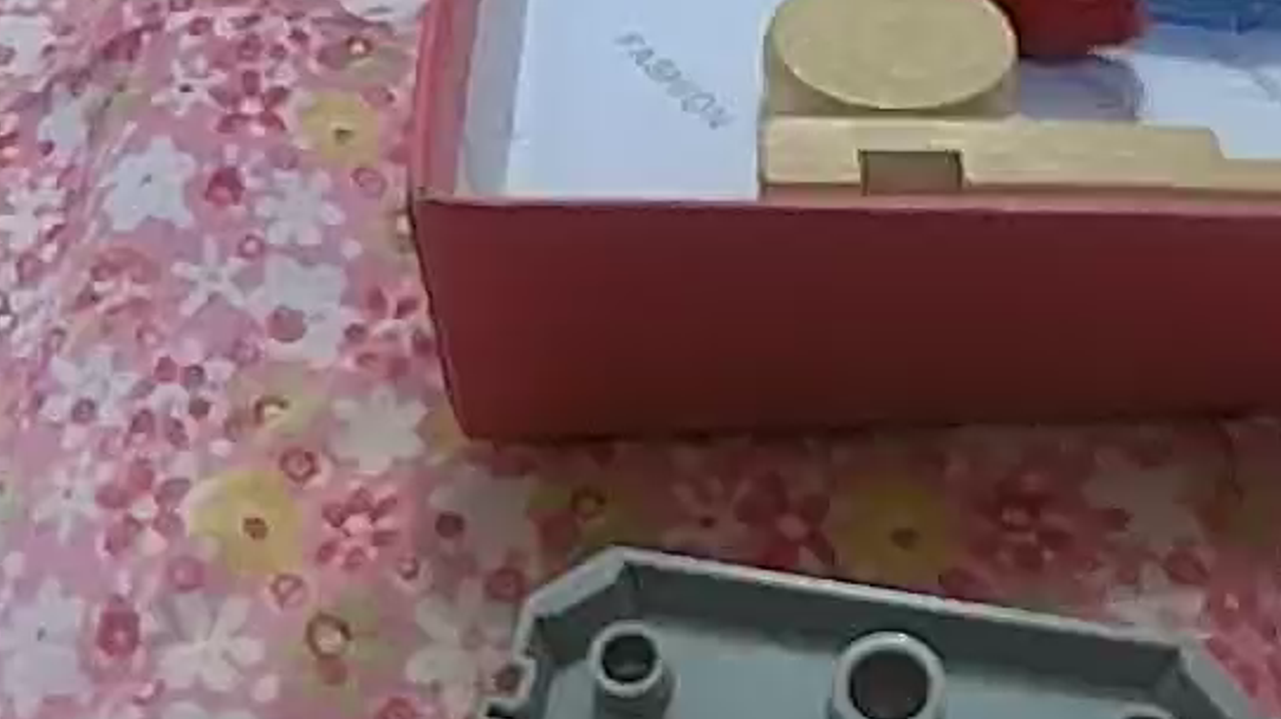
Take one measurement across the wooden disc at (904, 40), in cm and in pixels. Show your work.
Real span ≈ 3.0 cm
Endpoints: (766, 40), (1015, 40)
Span in the image = 1015 − 766 = 249 px
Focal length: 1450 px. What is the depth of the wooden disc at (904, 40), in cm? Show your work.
Distance from the camera = focal length × real span ÷ span in the image = 1450 × 3.0 ÷ 249 = 17.5 cm
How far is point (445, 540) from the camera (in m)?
0.141
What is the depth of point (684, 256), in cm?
12.6
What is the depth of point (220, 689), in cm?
12.9
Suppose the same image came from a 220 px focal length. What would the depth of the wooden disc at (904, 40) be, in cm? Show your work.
Distance from the camera = focal length × real span ÷ span in the image = 220 × 3.0 ÷ 249 = 2.7 cm
